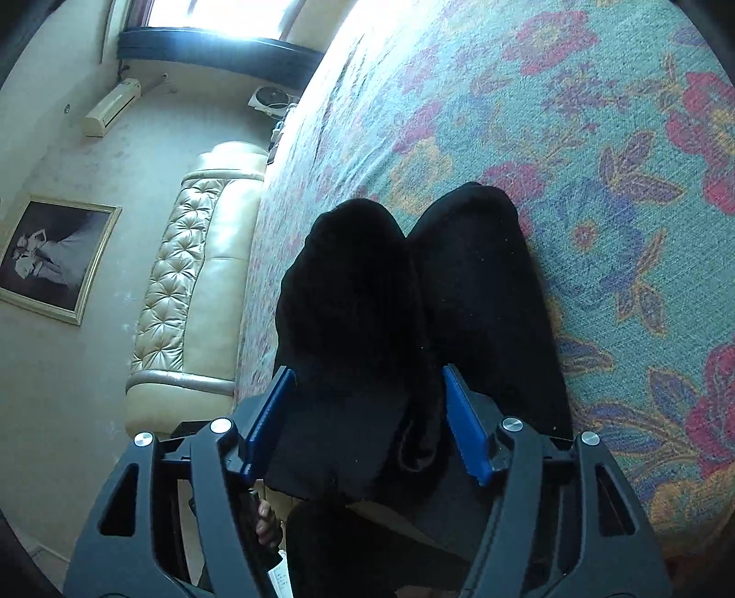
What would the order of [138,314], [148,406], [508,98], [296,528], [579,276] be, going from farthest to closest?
[138,314] → [148,406] → [296,528] → [508,98] → [579,276]

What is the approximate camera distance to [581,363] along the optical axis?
9.3cm

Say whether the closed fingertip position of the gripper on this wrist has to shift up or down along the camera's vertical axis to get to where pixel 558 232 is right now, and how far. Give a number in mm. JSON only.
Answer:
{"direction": "up", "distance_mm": 68}

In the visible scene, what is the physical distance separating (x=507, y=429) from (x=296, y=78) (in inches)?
128.60

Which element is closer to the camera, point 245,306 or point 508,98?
point 508,98

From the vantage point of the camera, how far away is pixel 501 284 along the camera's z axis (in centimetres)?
11.4

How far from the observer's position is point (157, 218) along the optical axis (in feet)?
4.90

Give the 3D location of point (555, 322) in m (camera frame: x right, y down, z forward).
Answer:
(0.086, 0.011, 0.109)

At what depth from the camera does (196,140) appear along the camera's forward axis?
1.87m

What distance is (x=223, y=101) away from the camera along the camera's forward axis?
2172mm

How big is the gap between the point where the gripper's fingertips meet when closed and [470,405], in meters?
0.05

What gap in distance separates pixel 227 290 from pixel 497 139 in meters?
1.35

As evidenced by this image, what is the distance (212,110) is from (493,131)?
3080mm

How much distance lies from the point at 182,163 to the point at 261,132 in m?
0.83

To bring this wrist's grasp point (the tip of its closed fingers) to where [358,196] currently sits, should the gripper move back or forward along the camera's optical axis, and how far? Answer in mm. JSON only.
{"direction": "forward", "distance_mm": 177}

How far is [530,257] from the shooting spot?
12.6cm

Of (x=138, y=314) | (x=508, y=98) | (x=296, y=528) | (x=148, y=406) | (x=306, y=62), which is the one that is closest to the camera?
(x=508, y=98)

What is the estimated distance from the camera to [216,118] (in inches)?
80.67

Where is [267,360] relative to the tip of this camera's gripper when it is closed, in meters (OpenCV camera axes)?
(-0.242, 0.116, 0.507)

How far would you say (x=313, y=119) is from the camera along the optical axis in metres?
0.71

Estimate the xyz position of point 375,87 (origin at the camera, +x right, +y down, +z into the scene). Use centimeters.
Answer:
(1.1, -31.1, 33.8)

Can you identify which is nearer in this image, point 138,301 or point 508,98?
point 508,98

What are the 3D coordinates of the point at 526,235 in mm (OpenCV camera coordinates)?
(82, -32, 129)

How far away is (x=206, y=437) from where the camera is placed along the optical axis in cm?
6.6

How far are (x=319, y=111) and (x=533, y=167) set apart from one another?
0.74 m

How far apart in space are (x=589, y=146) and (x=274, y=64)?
125.64 inches

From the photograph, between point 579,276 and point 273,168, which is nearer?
point 579,276
